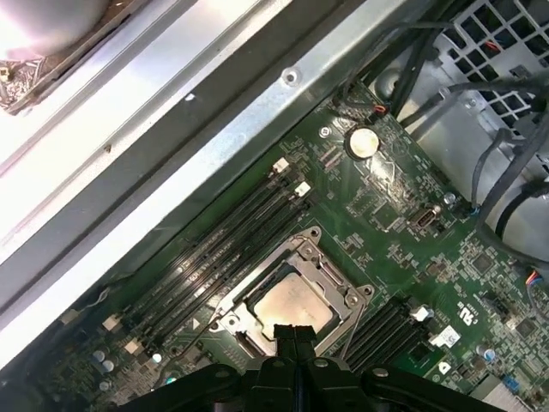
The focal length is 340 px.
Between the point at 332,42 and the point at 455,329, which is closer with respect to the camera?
the point at 332,42

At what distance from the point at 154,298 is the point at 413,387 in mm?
180

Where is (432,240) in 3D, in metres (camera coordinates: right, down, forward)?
(0.114, 0.022, 0.244)

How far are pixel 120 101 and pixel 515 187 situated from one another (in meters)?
0.310

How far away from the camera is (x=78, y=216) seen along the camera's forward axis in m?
0.082

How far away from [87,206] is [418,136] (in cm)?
24.0

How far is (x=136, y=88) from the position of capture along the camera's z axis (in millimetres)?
255

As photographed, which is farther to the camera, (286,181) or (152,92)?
(152,92)

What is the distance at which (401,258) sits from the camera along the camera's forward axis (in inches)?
9.56

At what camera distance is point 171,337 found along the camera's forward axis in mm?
234

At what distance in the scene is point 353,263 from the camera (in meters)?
0.241

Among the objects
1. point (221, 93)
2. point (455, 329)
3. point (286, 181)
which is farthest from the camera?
point (455, 329)

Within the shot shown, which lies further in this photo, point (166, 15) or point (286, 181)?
point (166, 15)

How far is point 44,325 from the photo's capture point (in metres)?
0.084

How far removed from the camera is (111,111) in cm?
25.5

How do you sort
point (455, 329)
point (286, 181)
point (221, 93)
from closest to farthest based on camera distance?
1. point (221, 93)
2. point (286, 181)
3. point (455, 329)

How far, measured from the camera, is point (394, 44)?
9.98 inches

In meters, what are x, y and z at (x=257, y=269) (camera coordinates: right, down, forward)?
(-0.012, 0.041, 0.236)

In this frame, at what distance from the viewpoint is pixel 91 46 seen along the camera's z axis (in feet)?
0.823

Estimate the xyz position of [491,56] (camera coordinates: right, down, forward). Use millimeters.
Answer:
(141, -100, 218)

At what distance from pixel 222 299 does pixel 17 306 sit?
6.28 inches

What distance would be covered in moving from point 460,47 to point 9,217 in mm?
346

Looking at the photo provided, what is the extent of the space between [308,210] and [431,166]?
3.73 inches
